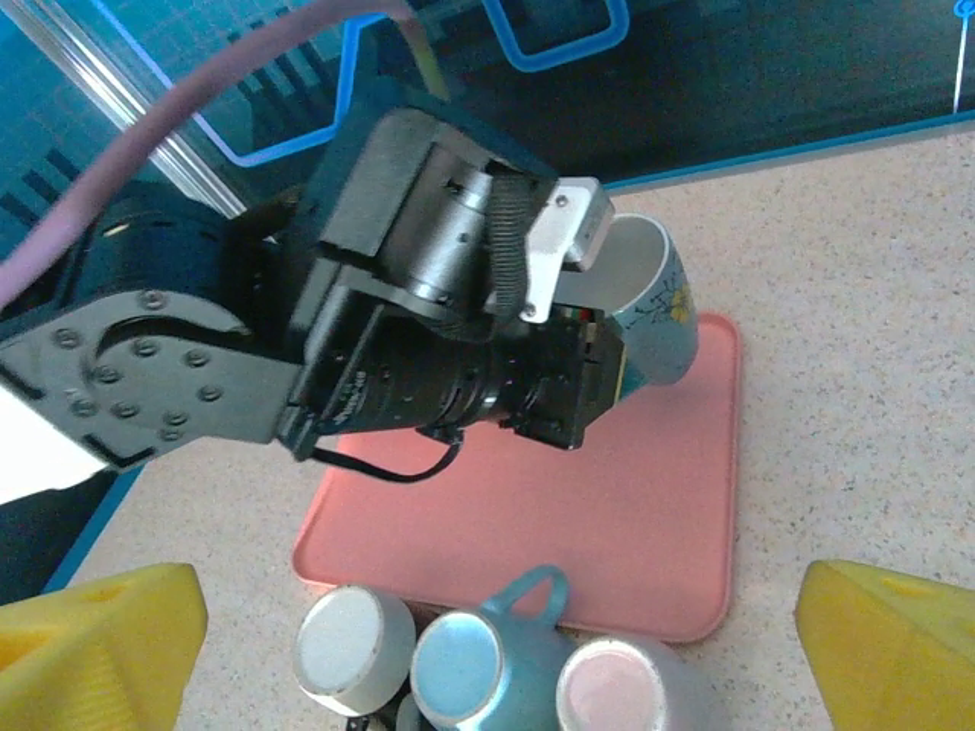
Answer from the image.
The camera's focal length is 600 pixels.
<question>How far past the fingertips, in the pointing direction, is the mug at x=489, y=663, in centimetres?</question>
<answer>14.1 cm</answer>
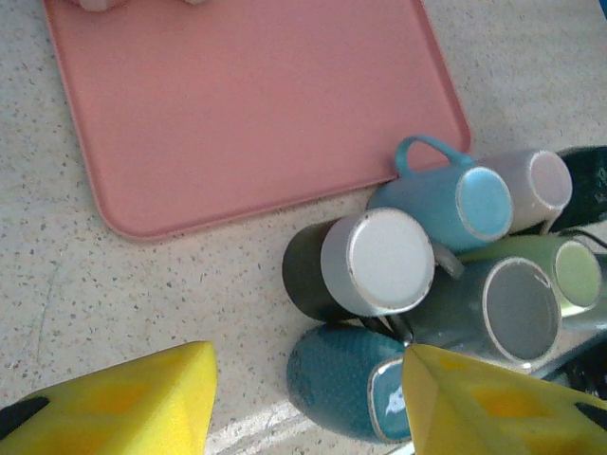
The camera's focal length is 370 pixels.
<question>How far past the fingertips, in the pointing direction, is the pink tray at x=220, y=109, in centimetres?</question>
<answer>26.6 cm</answer>
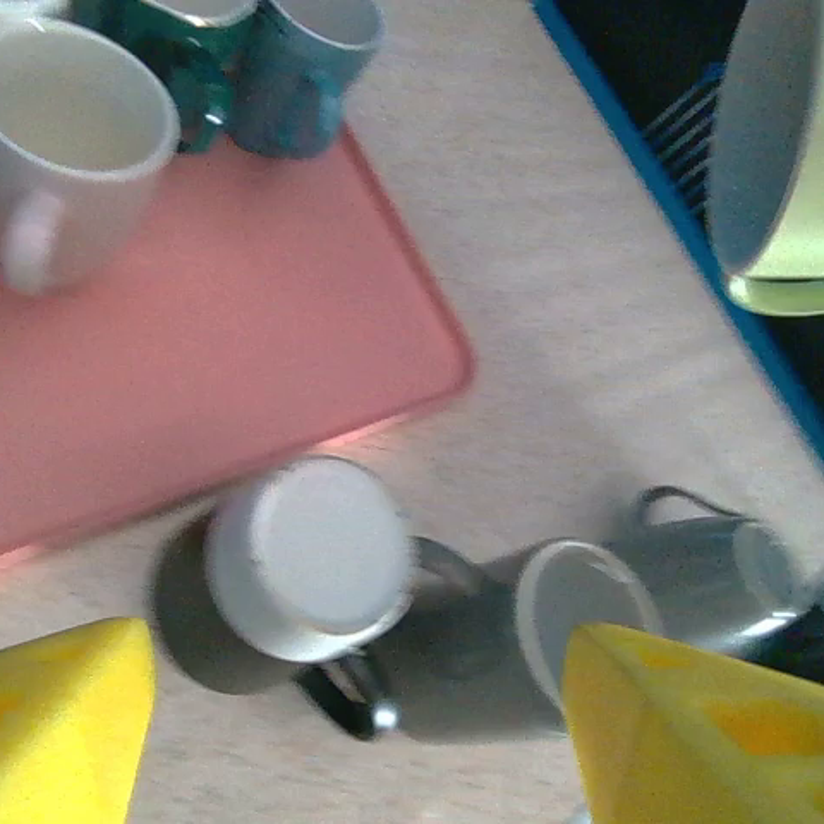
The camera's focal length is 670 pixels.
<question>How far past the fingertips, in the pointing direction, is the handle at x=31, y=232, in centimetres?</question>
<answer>18.2 cm</answer>
